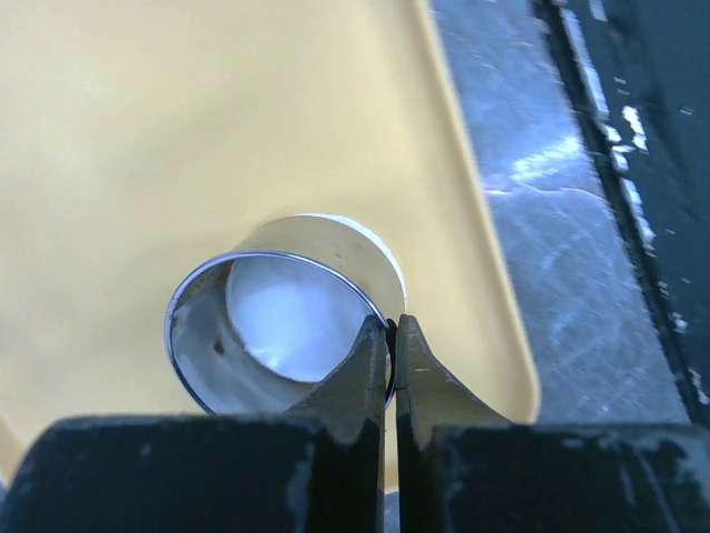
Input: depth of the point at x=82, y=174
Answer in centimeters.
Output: Approximately 17.2cm.
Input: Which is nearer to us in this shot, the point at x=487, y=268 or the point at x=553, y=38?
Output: Should be the point at x=553, y=38.
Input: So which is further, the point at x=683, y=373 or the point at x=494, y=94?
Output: I'd go with the point at x=683, y=373.
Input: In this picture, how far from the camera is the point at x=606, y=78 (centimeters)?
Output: I'd say 14.1cm.
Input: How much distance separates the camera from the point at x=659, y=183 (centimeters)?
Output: Around 14.9cm.
